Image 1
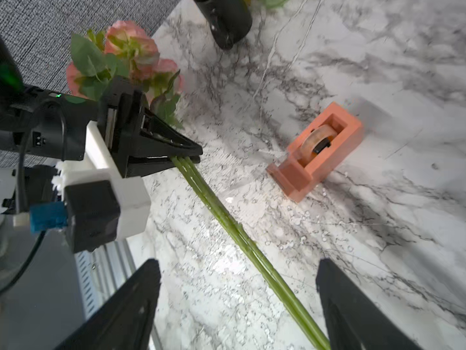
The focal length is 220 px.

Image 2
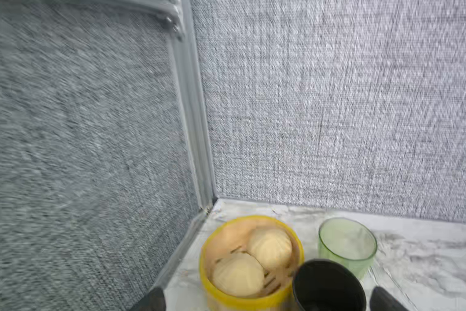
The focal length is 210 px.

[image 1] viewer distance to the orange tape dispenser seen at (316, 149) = 10 in.
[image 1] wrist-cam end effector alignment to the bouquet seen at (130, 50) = Left: 6 in / up: 3 in.
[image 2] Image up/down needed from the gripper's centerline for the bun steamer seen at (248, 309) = Down.
